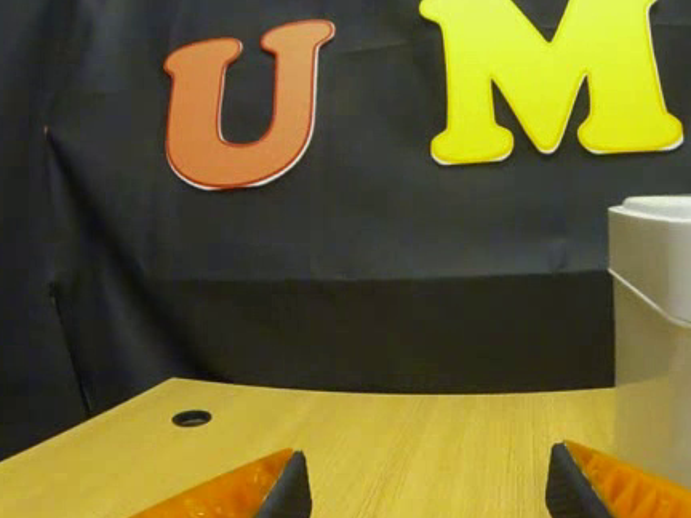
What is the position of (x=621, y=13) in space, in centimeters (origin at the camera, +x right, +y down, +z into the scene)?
(37.5, -39.8, 56.6)

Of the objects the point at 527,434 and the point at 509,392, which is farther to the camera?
the point at 509,392

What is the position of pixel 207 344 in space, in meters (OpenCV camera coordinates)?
(-0.210, 0.144, 0.738)

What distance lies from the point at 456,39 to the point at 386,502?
2.076ft

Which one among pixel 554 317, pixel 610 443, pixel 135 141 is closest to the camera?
pixel 610 443

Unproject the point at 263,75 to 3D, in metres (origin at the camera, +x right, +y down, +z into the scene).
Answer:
(-0.129, -0.301, 0.703)

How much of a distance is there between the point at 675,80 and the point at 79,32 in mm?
1020

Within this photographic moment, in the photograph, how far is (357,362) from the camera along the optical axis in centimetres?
67.5

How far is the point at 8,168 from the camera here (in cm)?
73.4

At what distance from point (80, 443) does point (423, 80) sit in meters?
0.674

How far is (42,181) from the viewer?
789mm

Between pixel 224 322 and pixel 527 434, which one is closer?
pixel 527 434

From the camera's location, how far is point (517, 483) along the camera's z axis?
37.7 cm

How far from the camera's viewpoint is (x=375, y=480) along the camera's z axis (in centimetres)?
41.6

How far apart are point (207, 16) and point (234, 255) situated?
1.446 ft

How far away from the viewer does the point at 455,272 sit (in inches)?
25.07

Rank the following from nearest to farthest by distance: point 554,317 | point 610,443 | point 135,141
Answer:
point 610,443, point 554,317, point 135,141

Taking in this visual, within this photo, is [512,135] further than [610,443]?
Yes

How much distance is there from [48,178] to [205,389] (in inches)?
19.95

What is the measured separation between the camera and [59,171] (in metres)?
0.796

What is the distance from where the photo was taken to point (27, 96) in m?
0.754

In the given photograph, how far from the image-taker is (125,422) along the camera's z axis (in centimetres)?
56.6

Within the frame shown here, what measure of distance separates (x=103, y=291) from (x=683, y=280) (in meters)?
0.827
